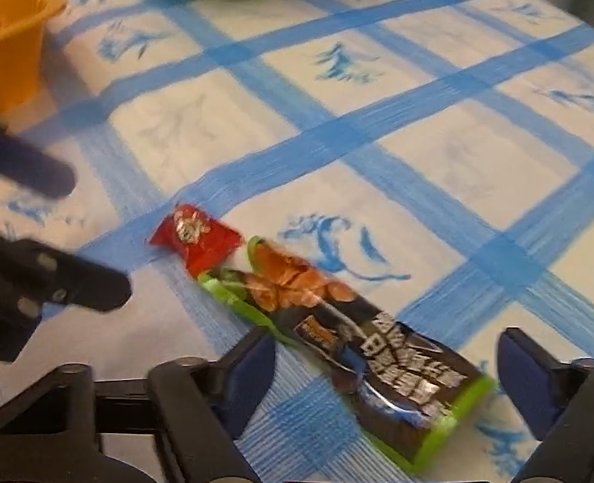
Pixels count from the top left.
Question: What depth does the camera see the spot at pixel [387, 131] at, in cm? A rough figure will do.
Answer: I'd say 29 centimeters.

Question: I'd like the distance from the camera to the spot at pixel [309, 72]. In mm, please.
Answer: Its depth is about 331 millimeters.

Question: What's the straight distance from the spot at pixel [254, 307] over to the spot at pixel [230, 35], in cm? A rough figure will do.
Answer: Close to 24 centimeters.

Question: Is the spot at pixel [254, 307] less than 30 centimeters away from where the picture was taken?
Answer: Yes

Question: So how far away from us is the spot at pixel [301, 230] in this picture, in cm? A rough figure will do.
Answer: Depth: 24 centimeters.

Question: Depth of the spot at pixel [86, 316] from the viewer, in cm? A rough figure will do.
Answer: The camera is 21 centimeters from the spot at pixel [86, 316].

